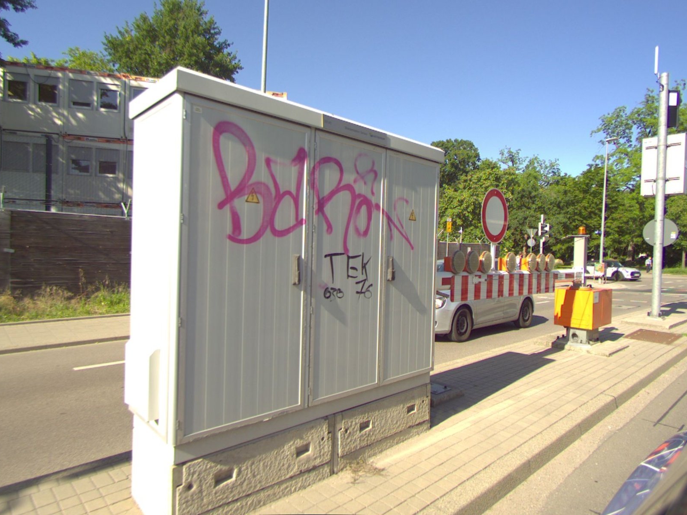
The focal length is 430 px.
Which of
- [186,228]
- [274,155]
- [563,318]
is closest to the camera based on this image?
[186,228]

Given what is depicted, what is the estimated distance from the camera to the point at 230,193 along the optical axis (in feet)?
6.84

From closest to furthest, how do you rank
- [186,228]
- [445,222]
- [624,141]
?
1. [186,228]
2. [445,222]
3. [624,141]

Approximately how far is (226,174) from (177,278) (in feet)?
1.82

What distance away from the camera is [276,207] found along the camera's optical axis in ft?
7.50

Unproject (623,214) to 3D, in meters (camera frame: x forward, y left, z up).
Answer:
(47.89, -29.74, 4.44)

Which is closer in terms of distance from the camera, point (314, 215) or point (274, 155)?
point (274, 155)

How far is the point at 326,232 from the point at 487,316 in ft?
20.8

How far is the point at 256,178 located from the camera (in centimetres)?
222

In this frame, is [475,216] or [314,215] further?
[475,216]

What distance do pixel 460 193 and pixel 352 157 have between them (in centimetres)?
3303

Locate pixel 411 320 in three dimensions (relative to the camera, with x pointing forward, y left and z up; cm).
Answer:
(780, -122, -109)

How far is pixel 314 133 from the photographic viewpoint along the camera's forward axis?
248 centimetres

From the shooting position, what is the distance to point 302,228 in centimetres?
244

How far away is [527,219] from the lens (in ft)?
159

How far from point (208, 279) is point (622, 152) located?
222 ft

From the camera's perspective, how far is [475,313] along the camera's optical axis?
25.9 feet

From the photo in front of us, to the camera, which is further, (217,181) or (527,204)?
(527,204)

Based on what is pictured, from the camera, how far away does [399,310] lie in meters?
7.93

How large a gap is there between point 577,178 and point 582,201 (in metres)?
3.46

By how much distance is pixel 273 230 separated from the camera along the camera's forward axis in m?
2.32

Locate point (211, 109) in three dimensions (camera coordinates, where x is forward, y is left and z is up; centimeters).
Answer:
(199, 64, 68)

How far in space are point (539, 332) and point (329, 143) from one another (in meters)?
7.54
